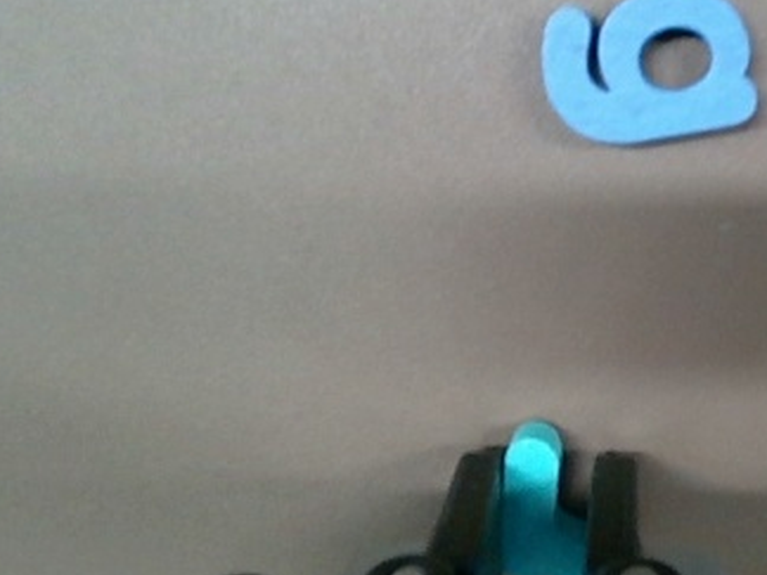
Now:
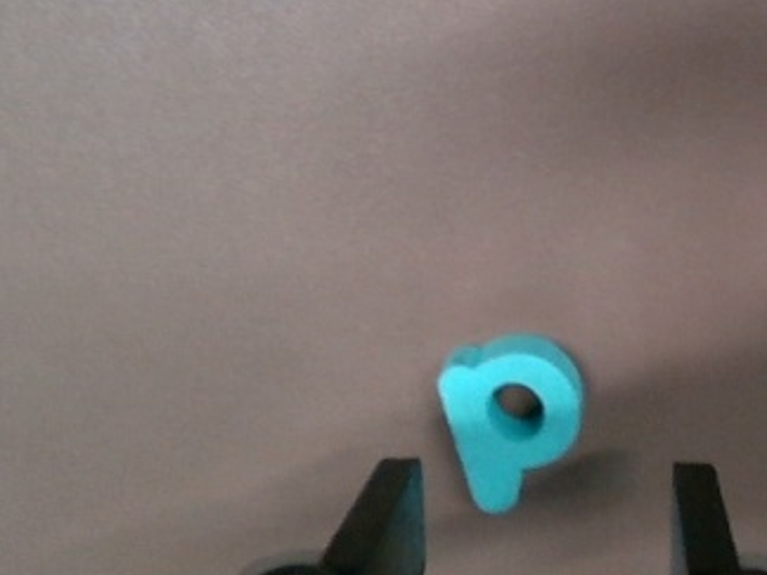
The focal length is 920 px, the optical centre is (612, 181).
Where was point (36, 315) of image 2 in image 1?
out of view
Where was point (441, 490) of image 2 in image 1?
out of view
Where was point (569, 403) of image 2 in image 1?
out of view
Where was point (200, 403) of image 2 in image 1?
out of view
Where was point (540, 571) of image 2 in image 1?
out of view
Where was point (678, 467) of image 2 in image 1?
on the gripper
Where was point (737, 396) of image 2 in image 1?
out of view
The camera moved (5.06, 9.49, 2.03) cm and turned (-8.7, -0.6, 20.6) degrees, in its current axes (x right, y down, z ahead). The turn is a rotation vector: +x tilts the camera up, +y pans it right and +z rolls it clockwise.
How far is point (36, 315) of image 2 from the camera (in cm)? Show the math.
Same point in image 1: out of view, so can't triangulate
Depth by eye ≈ 17.3 cm
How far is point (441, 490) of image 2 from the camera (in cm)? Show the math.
Same point in image 1: out of view, so can't triangulate
Depth by eye ≈ 18.3 cm
